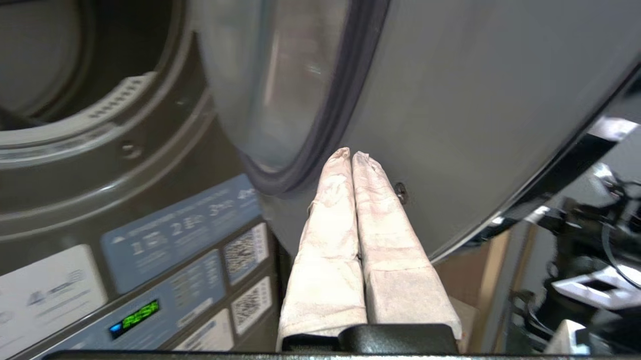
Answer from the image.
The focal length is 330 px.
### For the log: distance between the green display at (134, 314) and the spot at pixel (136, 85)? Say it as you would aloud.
Thirty-two centimetres

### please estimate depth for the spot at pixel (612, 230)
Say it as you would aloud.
Forty-six centimetres

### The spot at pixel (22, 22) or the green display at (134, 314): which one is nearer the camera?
The green display at (134, 314)

